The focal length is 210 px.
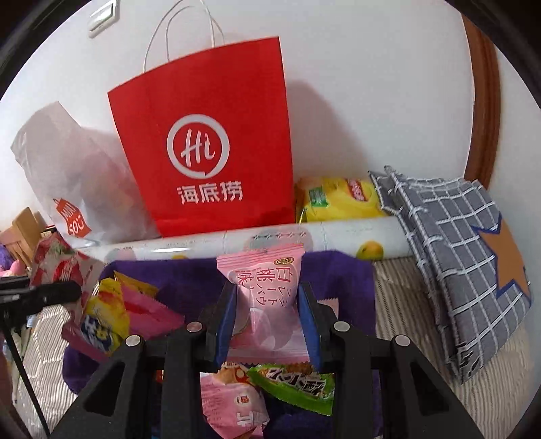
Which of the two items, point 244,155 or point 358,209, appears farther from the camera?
point 358,209

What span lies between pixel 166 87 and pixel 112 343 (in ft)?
0.85

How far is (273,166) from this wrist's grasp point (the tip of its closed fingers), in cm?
15.8

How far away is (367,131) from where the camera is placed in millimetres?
311

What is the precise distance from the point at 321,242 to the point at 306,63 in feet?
0.93

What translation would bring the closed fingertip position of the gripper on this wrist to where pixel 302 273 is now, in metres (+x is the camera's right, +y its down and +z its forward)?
(0.040, 0.008, 0.109)

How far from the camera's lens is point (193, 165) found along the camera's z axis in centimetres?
24.2

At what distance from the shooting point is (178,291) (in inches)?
9.83

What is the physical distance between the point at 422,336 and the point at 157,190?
1.290ft

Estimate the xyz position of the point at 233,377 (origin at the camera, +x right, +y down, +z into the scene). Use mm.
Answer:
(-24, 101, 121)

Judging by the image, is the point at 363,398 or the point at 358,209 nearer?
the point at 363,398

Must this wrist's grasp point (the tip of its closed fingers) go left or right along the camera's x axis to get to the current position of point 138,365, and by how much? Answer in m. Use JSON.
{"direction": "left", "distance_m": 0.046}

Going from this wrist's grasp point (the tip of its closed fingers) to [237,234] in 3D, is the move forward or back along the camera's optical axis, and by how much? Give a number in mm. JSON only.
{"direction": "forward", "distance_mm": 130}

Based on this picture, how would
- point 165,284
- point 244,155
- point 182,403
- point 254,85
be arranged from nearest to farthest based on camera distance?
1. point 182,403
2. point 254,85
3. point 244,155
4. point 165,284

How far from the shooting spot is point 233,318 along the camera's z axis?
10.1 cm

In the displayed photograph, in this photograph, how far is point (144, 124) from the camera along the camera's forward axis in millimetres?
202

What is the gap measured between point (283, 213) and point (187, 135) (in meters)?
0.16

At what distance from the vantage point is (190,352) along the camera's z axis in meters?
0.06

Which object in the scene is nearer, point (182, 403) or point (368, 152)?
point (182, 403)

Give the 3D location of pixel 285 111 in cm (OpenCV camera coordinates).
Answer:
(2.0, -12.9, 19.0)

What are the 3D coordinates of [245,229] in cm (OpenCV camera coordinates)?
(-2.8, -0.7, 26.9)

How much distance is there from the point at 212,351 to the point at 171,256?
0.22 metres

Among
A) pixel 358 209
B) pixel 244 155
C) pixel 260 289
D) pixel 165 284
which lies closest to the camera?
pixel 260 289

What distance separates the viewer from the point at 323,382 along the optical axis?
0.359 feet

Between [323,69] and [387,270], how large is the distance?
0.33 meters

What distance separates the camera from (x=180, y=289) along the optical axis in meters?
0.25

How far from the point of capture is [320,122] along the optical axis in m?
0.31
